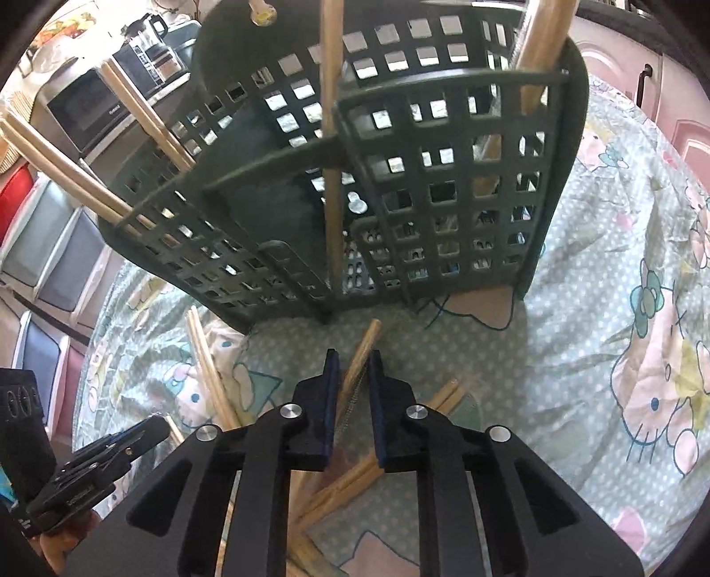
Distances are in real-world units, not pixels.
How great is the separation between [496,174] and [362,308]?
97mm

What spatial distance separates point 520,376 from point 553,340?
2.4 cm

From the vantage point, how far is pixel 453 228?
0.090 metres

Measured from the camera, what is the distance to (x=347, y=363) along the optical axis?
131 mm

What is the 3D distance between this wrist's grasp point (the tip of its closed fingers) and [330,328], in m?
0.026

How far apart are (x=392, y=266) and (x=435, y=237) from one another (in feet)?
0.086

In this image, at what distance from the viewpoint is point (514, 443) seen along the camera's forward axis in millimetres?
59

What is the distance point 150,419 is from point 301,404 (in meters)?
0.144

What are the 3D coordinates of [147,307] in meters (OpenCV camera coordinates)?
(-0.212, 0.016, 0.222)

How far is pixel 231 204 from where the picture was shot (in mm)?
80

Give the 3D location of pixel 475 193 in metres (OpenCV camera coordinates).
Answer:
(0.038, -0.031, 0.075)

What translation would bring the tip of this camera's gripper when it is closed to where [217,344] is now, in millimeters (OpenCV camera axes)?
(-92, -1, 35)

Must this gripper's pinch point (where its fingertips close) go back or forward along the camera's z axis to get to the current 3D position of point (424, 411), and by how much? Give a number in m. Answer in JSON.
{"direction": "back", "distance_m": 0.051}

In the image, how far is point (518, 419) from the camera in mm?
91

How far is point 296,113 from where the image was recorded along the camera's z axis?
0.110m

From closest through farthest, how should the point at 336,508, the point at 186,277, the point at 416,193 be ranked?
the point at 416,193 < the point at 336,508 < the point at 186,277

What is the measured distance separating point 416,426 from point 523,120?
0.089m

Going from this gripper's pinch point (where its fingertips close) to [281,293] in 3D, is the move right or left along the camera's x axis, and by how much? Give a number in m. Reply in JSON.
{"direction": "left", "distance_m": 0.036}

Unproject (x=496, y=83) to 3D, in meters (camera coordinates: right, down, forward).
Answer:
(0.032, -0.046, 0.041)

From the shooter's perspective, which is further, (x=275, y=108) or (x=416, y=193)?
(x=275, y=108)

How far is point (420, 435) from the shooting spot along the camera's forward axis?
0.230 ft

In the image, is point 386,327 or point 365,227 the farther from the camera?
point 386,327

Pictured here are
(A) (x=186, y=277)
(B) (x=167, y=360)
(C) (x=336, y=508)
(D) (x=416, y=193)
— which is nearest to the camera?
(D) (x=416, y=193)

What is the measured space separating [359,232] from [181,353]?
16.9 centimetres

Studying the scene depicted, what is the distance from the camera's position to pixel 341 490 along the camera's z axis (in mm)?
97

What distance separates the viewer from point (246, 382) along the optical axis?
14.0 centimetres

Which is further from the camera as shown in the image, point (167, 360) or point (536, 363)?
point (167, 360)
